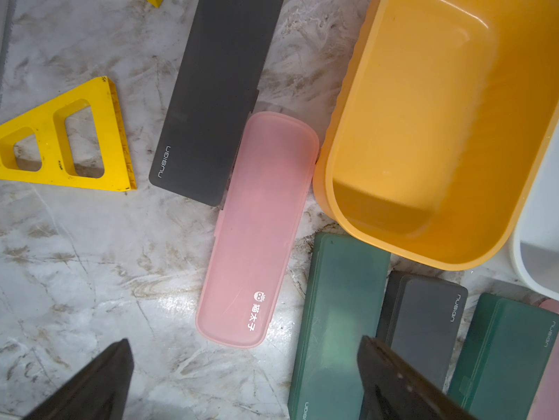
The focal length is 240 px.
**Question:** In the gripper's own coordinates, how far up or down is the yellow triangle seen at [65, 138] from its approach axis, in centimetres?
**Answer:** Move the gripper 5.1cm up.

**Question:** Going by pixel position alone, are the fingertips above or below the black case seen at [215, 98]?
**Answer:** The fingertips appear below the black case seen at [215, 98] in the picture.

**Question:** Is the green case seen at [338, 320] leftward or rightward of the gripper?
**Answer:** Right.

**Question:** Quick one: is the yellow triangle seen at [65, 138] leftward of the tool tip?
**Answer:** yes

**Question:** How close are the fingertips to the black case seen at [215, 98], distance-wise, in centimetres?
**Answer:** roughly 18.8cm

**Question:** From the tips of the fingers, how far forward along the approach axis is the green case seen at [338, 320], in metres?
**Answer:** Something like 0.102m.

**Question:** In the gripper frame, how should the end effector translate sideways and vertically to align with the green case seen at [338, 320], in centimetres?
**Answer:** It's 9.2cm right and 10.2cm down.

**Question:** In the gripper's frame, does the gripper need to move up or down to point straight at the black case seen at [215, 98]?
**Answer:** You'd move up.

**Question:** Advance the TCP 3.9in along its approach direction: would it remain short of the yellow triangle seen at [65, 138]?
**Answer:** yes

